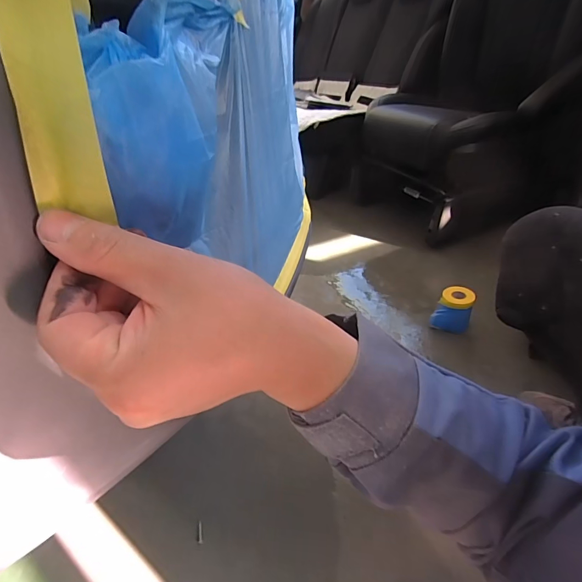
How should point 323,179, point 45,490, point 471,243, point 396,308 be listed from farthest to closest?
point 323,179, point 471,243, point 396,308, point 45,490

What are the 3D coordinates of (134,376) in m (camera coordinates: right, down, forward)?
(-0.057, 0.031, 0.137)

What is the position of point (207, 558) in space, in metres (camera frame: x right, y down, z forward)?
(-0.127, 0.407, 0.573)

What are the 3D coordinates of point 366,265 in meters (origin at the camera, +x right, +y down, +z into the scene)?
(0.235, -0.079, 1.171)

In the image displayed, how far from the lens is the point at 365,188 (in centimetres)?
148.7

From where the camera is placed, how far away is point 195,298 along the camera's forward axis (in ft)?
0.494

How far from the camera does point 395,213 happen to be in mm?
1339

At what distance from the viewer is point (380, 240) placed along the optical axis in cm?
127.6

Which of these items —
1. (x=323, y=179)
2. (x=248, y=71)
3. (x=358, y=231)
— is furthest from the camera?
(x=323, y=179)

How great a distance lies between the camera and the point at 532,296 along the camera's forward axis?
1.632ft

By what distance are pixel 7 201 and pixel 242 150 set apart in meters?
0.165

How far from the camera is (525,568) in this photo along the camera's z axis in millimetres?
201

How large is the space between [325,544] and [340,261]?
806mm

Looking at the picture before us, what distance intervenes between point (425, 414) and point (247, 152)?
21.2cm

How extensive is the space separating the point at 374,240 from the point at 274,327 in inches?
46.12

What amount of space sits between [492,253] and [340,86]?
1223 mm

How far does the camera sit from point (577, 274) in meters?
0.449

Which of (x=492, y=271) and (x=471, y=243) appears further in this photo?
(x=471, y=243)

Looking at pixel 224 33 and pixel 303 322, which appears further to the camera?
pixel 224 33

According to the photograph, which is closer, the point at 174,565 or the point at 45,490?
the point at 45,490

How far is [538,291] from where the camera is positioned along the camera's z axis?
1.600 feet

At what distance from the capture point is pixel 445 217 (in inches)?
44.33

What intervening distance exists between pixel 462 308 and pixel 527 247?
38.9 centimetres
